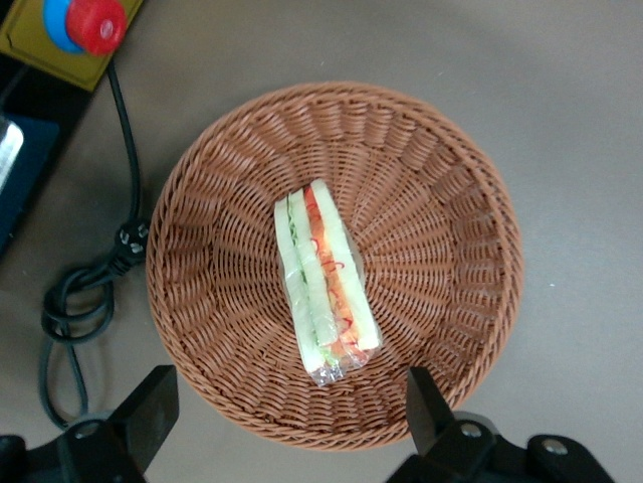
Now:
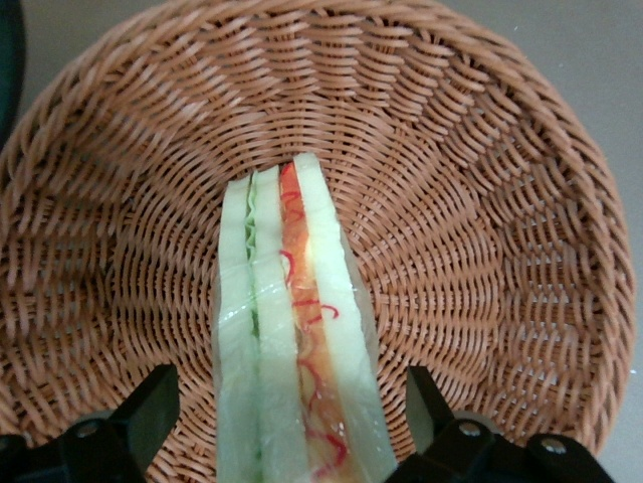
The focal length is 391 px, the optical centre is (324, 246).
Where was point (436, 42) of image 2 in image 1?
[382, 108]
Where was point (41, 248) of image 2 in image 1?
[178, 256]
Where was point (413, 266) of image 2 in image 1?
[392, 236]
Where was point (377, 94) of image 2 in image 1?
[355, 135]
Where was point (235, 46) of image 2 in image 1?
[268, 127]
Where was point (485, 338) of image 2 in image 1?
[445, 275]
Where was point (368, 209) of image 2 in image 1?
[359, 206]
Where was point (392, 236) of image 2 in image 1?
[376, 220]
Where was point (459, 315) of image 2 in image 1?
[426, 262]
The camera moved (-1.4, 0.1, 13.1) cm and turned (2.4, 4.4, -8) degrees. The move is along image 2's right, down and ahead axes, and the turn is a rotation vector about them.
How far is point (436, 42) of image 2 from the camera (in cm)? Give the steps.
Match in image 1: (382, 108)
Lens distortion: small
Without the rotation = (382, 108) rotated by (-2.4, -4.4, 8) degrees = (368, 134)
Shift in y = 134 - 42 = 92 px
Pixels from centre = 134 - 246 = -112 px
Depth = (focal length * move down - pixels from centre * move ahead) / shift = (391 * 0.1 - (-112) * 13.1) / 92 = (39.1 - (-1467.2)) / 92 = 1506.3 / 92 = 16.4 cm
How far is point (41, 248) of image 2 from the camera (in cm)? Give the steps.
Match in image 1: (178, 256)
Lens distortion: small
Without the rotation = (178, 256) rotated by (-2.4, -4.4, 8) degrees = (142, 250)
Shift in x = 142 - 41 = 101 px
Pixels from centre = 142 - 324 = -182 px
Depth = (focal length * move right - pixels from centre * move ahead) / shift = (391 * (-1.4) - (-182) * 13.1) / 101 = (-547.4 - (-2384.2)) / 101 = 1836.8 / 101 = 18.2 cm
